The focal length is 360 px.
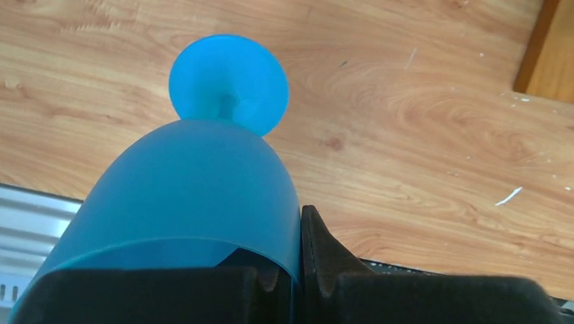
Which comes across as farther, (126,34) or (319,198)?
(319,198)

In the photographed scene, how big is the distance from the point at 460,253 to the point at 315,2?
31.3 cm

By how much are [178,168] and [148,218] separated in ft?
0.06

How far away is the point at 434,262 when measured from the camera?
40.4cm

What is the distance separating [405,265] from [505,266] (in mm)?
127

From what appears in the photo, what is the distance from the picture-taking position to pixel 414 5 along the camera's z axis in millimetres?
314

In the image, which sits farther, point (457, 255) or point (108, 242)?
point (457, 255)

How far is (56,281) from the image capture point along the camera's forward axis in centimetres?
3.4

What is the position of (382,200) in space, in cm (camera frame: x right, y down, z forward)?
(9.9, 4.0, 37.2)

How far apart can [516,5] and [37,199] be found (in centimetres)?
47.6

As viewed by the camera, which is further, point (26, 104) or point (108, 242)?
point (26, 104)

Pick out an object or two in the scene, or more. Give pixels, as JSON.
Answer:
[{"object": "blue wine glass", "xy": [188, 186]}]

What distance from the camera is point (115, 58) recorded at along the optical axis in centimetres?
30.5

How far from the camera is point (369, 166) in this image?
1.176ft

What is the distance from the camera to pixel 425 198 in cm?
37.6

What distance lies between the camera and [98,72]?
1.008 feet

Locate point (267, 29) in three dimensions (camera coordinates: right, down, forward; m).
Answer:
(-0.017, -0.114, 0.309)

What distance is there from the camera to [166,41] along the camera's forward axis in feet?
1.00
